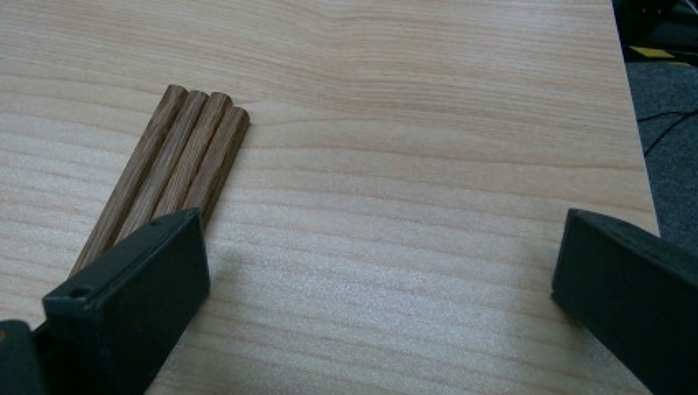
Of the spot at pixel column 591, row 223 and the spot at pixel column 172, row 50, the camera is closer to the spot at pixel column 591, row 223.
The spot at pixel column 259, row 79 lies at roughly 0.130 metres from the camera.
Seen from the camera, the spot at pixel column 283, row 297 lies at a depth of 0.095 metres.
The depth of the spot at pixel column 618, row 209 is 0.106 metres.
